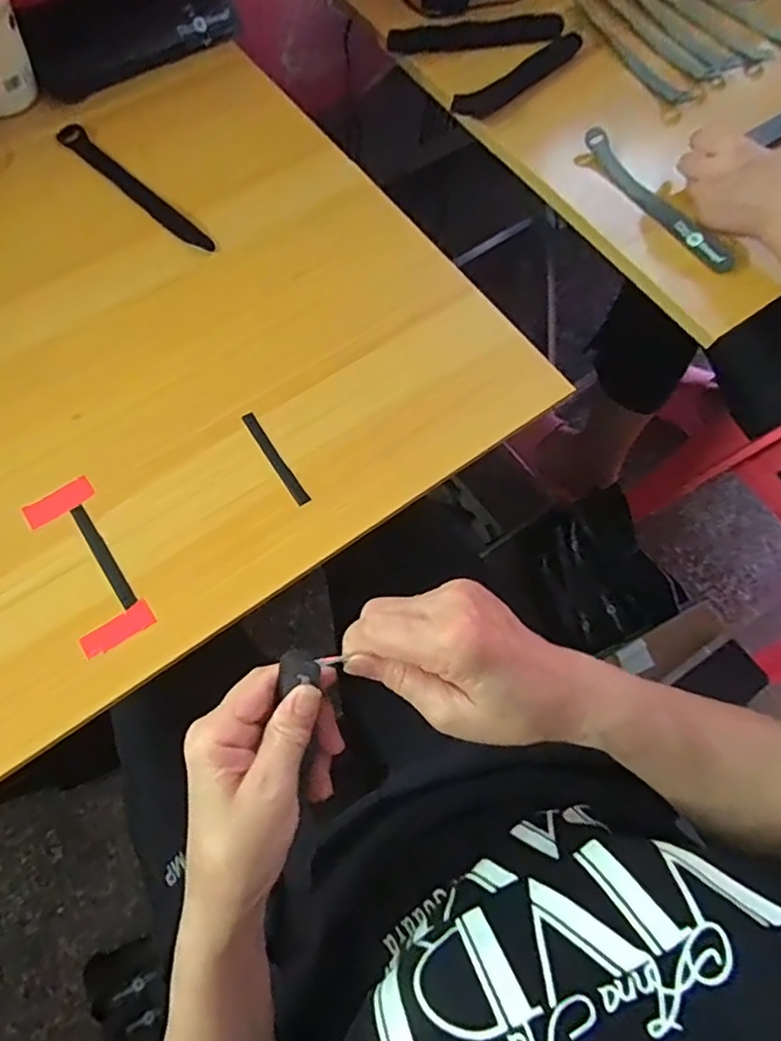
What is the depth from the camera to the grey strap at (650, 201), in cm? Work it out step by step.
Edge pixels: (585, 136), (731, 271)
Real size across the line of sight ≈ 19.3 cm
Apparent size = √((731 - 585)² + (271 - 136)²) = 199 px
Focal length ≈ 610 px
Depth = focal length × real size / apparent size = 610 × 19.3 / 199 = 59.2 cm
